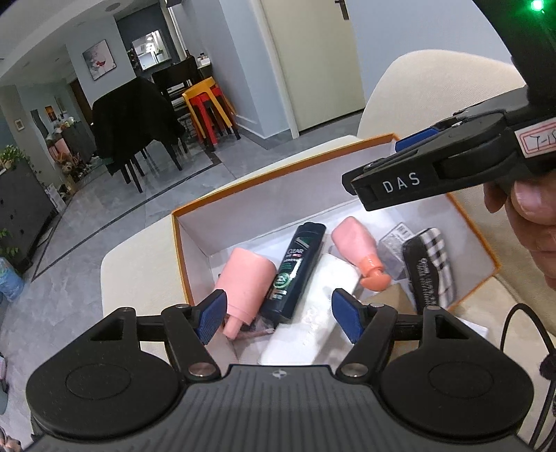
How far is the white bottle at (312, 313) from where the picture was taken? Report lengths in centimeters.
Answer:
approx. 27 cm
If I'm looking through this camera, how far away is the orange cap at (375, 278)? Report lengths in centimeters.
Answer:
approx. 26 cm
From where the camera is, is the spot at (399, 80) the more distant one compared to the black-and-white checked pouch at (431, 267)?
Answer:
yes
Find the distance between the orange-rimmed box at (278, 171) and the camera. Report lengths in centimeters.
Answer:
approx. 28 cm
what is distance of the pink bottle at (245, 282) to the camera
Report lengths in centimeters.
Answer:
approx. 25 cm
